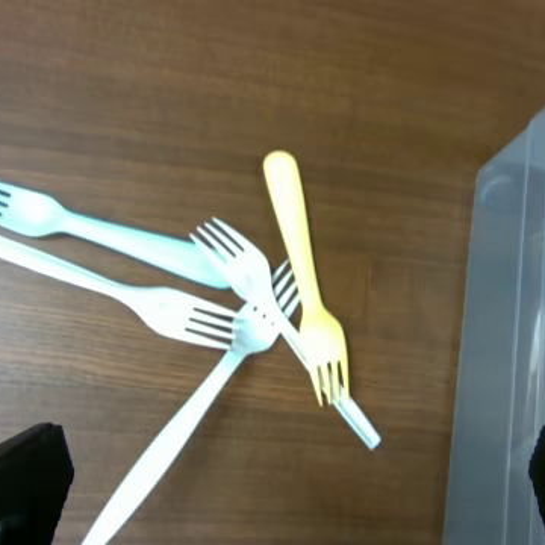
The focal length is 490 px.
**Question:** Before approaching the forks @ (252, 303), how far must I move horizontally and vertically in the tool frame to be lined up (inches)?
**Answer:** In the end effector's frame, pointing the fingers straight at the forks @ (252, 303) calls for a shift of 1.2 in to the left and 2.8 in down.

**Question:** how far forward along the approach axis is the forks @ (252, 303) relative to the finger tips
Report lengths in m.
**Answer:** Along where the gripper points, the separation between its tips and the forks @ (252, 303) is 0.183 m.

